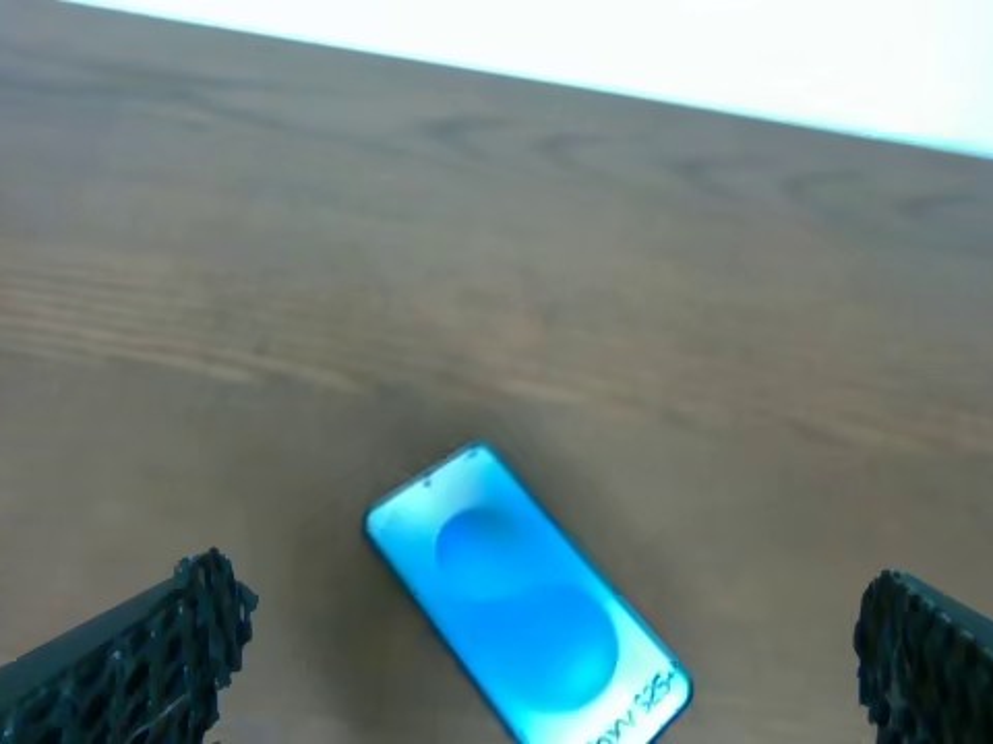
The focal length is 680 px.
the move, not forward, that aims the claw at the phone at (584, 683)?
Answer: 14 millimeters right and 173 millimeters down should do it.
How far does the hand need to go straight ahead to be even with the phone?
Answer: The phone is 128 millimeters ahead.
